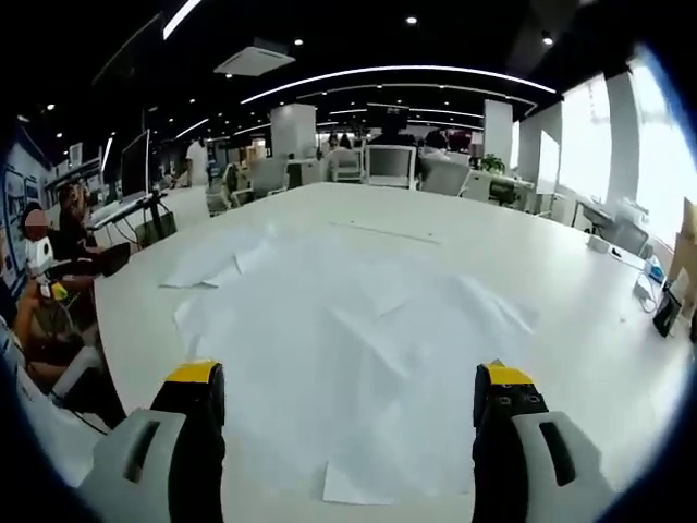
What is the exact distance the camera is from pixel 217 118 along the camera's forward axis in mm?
4508

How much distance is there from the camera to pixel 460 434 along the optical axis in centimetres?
13.3

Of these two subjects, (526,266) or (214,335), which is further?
(526,266)

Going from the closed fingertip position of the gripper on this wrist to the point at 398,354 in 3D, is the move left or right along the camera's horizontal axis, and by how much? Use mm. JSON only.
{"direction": "right", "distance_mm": 38}

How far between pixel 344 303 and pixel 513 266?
34.0 cm

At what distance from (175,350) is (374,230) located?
1.508ft

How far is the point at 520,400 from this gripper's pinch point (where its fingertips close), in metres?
0.089

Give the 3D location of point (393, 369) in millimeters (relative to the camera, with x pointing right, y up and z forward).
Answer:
(43, -101, 200)

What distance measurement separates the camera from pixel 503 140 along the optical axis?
389.3 centimetres

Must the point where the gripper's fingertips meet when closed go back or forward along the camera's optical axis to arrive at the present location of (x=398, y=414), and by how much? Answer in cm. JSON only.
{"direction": "forward", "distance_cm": 3.0}

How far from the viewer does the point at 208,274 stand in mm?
361

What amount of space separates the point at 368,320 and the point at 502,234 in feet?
1.602

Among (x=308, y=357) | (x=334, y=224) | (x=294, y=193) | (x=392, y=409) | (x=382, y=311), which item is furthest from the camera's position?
(x=294, y=193)

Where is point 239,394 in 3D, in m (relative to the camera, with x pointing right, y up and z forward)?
(-0.102, -0.121, 0.170)

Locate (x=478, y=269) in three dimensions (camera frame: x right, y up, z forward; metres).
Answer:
(0.230, -0.009, 0.362)

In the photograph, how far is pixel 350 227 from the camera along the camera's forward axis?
54.7cm

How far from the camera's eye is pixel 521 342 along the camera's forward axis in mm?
207

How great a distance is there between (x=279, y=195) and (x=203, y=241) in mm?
499

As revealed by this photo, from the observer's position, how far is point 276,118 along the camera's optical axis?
18.491ft

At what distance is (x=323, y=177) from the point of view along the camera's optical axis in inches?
138.52

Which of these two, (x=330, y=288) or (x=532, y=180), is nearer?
(x=330, y=288)

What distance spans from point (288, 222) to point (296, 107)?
6.849m

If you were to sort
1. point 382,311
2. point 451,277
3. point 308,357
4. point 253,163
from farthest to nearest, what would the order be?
point 253,163, point 451,277, point 382,311, point 308,357

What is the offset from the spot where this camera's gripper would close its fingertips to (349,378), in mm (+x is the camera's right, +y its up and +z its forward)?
(-11, -50, 67)

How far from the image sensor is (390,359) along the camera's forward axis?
21.3cm

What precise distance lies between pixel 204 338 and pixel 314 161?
364.8 centimetres

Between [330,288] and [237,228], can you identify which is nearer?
[330,288]
